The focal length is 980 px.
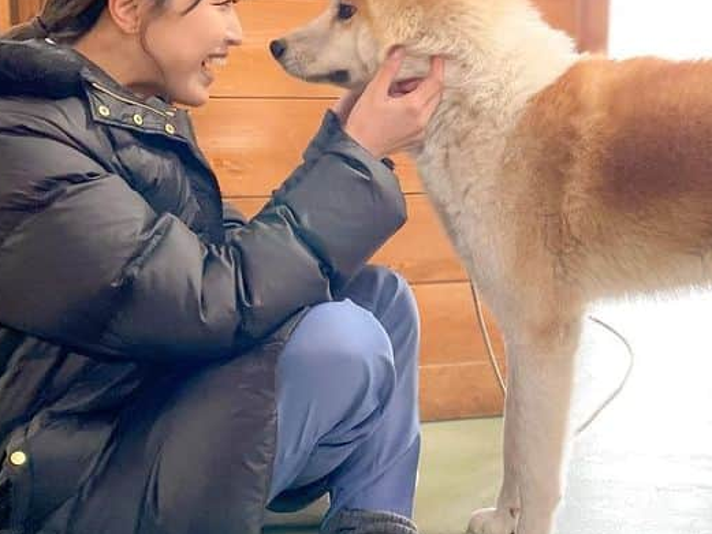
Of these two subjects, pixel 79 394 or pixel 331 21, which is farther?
pixel 331 21

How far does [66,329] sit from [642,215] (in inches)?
33.8

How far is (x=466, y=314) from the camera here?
7.55 feet

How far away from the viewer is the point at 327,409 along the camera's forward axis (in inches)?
53.9

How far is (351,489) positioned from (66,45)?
74 centimetres

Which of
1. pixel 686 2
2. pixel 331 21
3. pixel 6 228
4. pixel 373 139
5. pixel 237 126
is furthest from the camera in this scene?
pixel 686 2

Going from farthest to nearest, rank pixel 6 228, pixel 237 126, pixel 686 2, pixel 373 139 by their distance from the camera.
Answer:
pixel 686 2 → pixel 237 126 → pixel 373 139 → pixel 6 228

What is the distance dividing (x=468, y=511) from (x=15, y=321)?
97 cm

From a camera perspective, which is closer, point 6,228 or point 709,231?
point 6,228

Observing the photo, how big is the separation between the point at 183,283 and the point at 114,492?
301 mm

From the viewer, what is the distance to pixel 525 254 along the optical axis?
1547 mm

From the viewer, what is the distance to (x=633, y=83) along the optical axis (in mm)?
1552

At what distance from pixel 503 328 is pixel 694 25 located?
4306 mm

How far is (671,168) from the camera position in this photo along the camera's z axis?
148 cm

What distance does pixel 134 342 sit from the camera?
1225mm

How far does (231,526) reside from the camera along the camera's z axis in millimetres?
1282

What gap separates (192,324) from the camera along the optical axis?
3.97ft

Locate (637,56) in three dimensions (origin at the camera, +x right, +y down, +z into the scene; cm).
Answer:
(50, -37, 169)

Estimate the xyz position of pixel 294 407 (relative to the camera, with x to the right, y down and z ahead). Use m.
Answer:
(-0.08, 0.19, 1.35)

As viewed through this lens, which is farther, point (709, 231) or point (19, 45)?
point (709, 231)

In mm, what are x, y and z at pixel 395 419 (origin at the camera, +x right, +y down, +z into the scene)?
(61, 229, 1478)

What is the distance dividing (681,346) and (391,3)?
5.69 ft

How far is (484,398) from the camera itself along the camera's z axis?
2.35 metres
